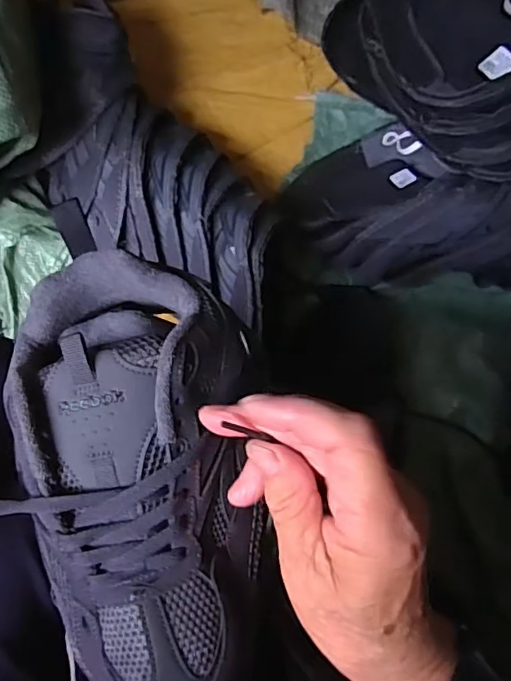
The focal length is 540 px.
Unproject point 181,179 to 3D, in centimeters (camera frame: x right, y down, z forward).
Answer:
(-9.3, -18.5, 65.9)

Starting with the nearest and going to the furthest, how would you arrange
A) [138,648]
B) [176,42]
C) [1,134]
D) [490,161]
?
[138,648]
[1,134]
[490,161]
[176,42]

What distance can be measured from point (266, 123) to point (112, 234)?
12.69 inches

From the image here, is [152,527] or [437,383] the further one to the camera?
[437,383]

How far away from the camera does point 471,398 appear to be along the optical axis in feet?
2.905

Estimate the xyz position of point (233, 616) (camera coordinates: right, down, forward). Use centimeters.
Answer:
(-1.2, 14.8, 27.8)

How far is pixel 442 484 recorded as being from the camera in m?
0.855

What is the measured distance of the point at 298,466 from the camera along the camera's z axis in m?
0.231

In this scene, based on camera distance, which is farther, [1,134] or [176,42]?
[176,42]

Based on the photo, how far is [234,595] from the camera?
28.2 centimetres

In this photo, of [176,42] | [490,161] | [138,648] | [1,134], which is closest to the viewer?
[138,648]

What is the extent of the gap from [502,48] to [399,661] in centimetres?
60.9

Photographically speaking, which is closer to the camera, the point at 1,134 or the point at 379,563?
the point at 379,563

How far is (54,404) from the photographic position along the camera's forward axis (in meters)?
0.251

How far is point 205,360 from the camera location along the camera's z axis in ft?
0.860

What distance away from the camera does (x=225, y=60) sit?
0.861 metres

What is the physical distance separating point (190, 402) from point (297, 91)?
748mm

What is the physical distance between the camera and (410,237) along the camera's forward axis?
76.3 centimetres

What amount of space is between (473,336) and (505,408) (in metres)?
0.117

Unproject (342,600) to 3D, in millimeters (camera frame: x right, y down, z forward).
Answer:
(34, 105, 218)

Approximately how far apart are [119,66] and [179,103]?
205 mm

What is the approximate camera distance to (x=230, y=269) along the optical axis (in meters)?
0.672

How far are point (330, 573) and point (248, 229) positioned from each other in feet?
1.608
